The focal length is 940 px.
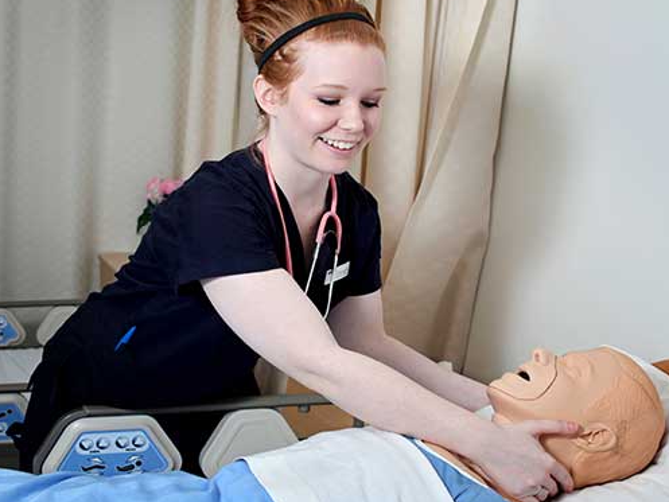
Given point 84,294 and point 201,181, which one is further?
point 84,294

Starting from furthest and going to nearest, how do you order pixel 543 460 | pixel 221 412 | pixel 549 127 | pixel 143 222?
pixel 143 222 → pixel 549 127 → pixel 221 412 → pixel 543 460

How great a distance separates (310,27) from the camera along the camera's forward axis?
1.43 metres

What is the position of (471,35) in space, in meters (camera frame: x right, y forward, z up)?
(0.30, 2.07, 0.47)

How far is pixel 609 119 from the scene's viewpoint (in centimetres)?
187

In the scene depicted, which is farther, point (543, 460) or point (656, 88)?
point (656, 88)

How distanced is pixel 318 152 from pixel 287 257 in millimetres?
178

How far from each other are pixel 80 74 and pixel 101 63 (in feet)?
0.27

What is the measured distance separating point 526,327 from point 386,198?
1.40 feet

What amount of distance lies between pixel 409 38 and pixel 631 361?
36.7 inches

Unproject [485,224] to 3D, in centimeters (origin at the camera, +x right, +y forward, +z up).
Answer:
(35, 219, 6)

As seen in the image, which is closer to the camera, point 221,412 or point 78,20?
point 221,412

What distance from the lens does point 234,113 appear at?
125 inches

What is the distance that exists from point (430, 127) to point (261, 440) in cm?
90

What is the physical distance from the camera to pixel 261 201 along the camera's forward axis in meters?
1.45

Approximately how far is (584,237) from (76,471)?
110 cm

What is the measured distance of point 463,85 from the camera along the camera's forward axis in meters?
2.10

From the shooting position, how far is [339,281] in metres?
1.62

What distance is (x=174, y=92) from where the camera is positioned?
10.5ft

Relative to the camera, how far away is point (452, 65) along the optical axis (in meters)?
2.08

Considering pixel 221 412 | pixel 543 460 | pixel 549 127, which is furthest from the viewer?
pixel 549 127

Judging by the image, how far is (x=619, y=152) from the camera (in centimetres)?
184

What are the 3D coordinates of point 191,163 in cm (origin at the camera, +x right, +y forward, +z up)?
(-49, 315, 30)
